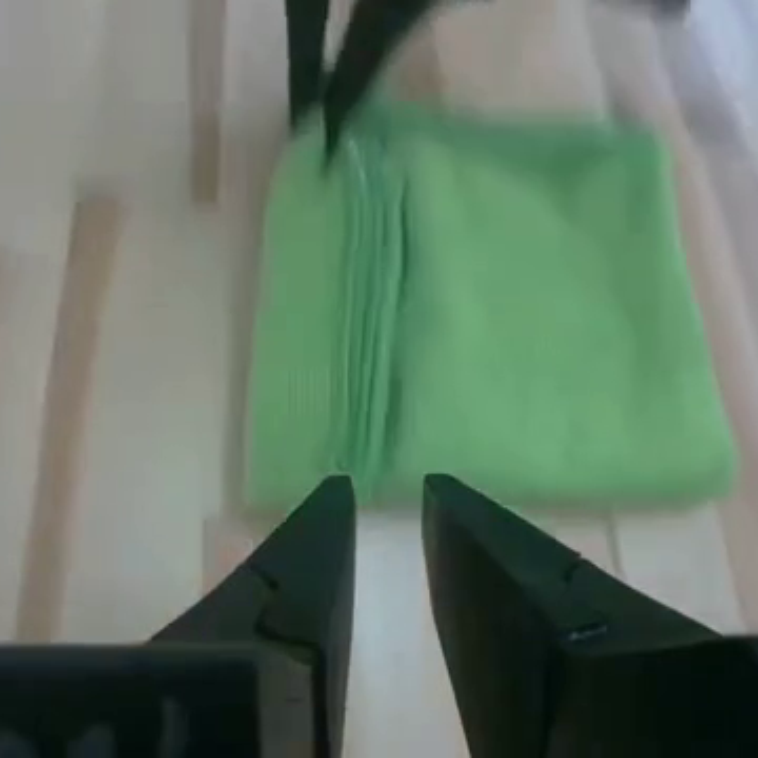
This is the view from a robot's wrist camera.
To reach the green cloth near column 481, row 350, the hand has to go right.
Moving straight along its axis, the tool tip reaches the level of the green cloth after 12.1 cm.
